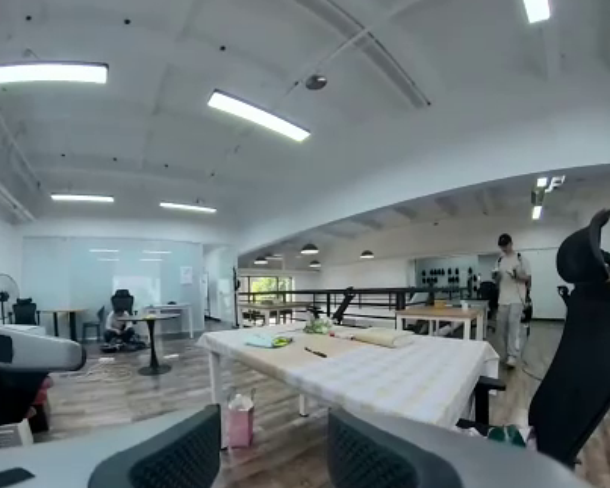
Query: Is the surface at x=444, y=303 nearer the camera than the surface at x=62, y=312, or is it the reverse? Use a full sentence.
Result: Of the two, the surface at x=444, y=303 and the surface at x=62, y=312, the one nearest the camera is the surface at x=444, y=303.
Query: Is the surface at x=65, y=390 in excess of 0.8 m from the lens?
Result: Yes
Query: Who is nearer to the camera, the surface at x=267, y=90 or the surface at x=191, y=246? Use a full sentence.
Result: Looking at the surface at x=267, y=90 and the surface at x=191, y=246, the camera sits closer to the surface at x=267, y=90.
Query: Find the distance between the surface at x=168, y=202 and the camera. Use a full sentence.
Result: The depth of the surface at x=168, y=202 is 4.92 m.
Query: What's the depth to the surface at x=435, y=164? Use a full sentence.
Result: The depth at the surface at x=435, y=164 is 3.09 m.
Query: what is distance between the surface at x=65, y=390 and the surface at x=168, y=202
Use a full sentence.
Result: The vector from the surface at x=65, y=390 to the surface at x=168, y=202 has a length of 4.44 m.
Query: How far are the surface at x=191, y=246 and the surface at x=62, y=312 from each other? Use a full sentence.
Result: In the real scene, the surface at x=191, y=246 and the surface at x=62, y=312 are separated by 3.68 m, point to point.
